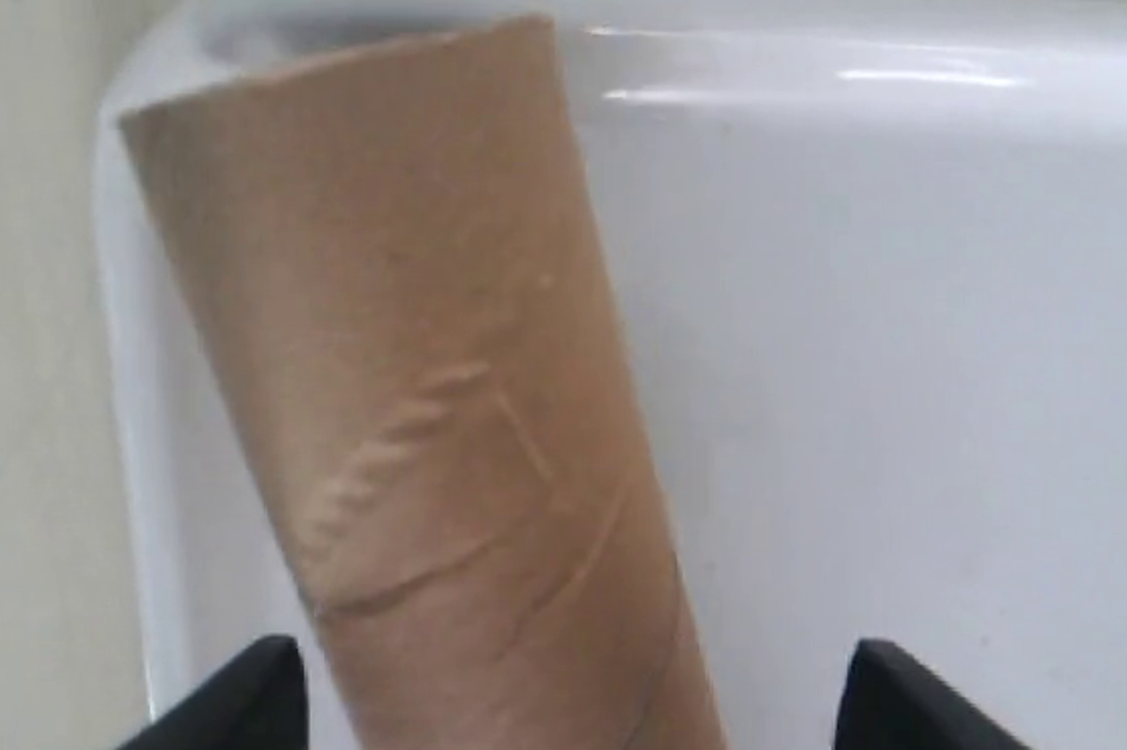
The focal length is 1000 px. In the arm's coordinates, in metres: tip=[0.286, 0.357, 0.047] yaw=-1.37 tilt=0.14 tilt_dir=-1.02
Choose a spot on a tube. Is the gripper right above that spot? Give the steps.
Tube: at (469, 507)
Where the gripper would land: (538, 543)
Offset right in the image ~ -0.013 m
Offset up in the image ~ 0.027 m
Image right, in the arm's axes = (cos(yaw), sin(yaw)) = (cos(-1.37), sin(-1.37)) = (0.199, -0.980)
Image up, in the arm's axes = (-sin(yaw), cos(yaw)) = (0.980, 0.199)
Move = offset right * image right + offset up * image up = -0.013 * (0.199, -0.980) + 0.027 * (0.980, 0.199) = (0.024, 0.018) m
Goal = tip + move = (0.286, 0.357) + (0.024, 0.018) = (0.310, 0.375) m
Distance to move = sqrt(0.024**2 + 0.018**2) = 0.030 m
Lined up (within 0.02 m)? 0.030 >= 0.02, so no
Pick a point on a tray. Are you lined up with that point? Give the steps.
Tray: at (937, 406)
Where the gripper would land: (538, 543)
Offset right in the image ~ 0.068 m
Offset up in the image ~ 0.023 m
Image right, in the arm's axes = (cos(yaw), sin(yaw)) = (cos(-1.37), sin(-1.37)) = (0.199, -0.980)
Image up, in the arm's axes = (-sin(yaw), cos(yaw)) = (0.980, 0.199)
Move = offset right * image right + offset up * image up = 0.068 * (0.199, -0.980) + 0.023 * (0.980, 0.199) = (0.036, -0.062) m
Goal = tip + move = (0.286, 0.357) + (0.036, -0.062) = (0.322, 0.295) m
Distance to move = sqrt(0.036**2 + (-0.062)**2) = 0.072 m
Lined up (within 0.02 m)? 0.072 >= 0.02, so no
